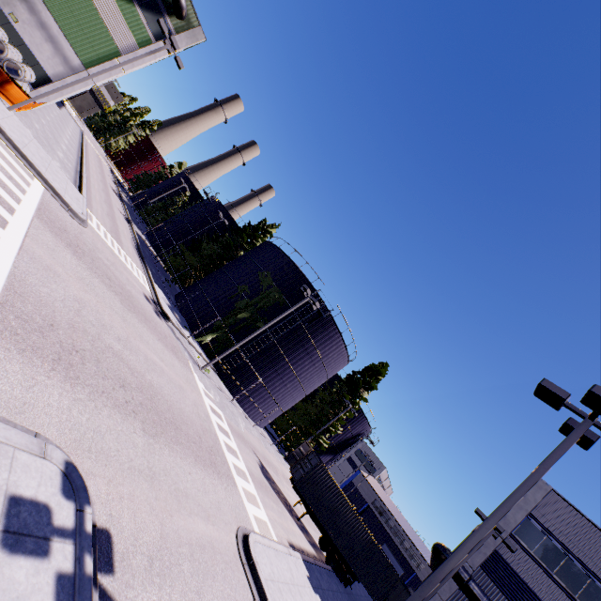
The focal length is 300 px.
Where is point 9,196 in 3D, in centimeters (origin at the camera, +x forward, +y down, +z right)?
(1064, -367, -1029)

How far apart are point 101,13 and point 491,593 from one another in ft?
153

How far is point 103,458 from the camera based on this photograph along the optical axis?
6.84 metres

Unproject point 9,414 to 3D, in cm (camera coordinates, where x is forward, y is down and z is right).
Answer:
(530, 201, -512)

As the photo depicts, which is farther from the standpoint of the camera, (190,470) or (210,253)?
(210,253)

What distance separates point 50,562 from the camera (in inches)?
162

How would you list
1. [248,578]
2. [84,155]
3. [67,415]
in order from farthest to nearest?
[84,155] > [248,578] > [67,415]

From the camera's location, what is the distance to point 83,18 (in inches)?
867

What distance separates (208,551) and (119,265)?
16981 mm

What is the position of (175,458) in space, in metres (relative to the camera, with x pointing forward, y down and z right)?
(10.05, 5.29, -4.19)

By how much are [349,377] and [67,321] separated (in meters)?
37.2

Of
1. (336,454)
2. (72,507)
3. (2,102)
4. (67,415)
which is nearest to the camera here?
(72,507)

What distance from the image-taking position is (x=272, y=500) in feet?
61.7

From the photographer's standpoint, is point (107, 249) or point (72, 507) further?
point (107, 249)

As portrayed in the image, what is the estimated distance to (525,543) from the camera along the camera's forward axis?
61.3 ft

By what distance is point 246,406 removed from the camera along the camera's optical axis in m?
28.9

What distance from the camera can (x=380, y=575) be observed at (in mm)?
21891

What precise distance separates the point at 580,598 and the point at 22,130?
1573 inches

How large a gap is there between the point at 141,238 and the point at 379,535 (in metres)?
68.1

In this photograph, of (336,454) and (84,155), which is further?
(336,454)

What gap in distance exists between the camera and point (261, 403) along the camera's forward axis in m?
29.7

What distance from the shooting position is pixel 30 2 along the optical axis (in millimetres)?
20469

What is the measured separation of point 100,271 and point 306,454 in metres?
19.1
